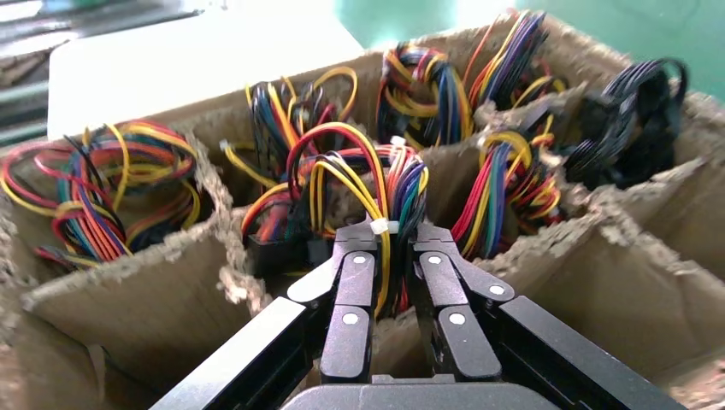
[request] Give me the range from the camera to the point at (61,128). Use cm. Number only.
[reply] 62.6
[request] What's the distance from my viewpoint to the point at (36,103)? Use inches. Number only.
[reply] 46.2
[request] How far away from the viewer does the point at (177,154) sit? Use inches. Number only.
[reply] 8.5
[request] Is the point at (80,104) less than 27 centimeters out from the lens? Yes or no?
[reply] no
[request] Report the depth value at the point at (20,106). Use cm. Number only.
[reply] 115.5
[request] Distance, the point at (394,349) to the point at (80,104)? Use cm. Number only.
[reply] 76.2
